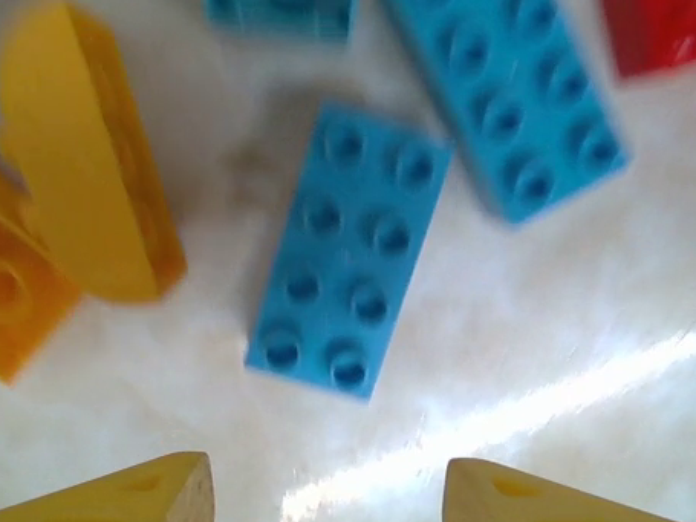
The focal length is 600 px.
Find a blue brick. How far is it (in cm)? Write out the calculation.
Pixel: (351, 253)
Opposite edges: (303, 381), (390, 120)
Size in the image = √((390 − 303)² + (381 − 120)²) = 275 px
True size ≈ 6.3 cm
Depth = focal length × true size ÷ size in the image = 600 × 6.3 ÷ 275 = 13.7 cm
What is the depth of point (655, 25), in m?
0.132
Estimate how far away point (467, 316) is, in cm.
16.1
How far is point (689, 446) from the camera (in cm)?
17.0
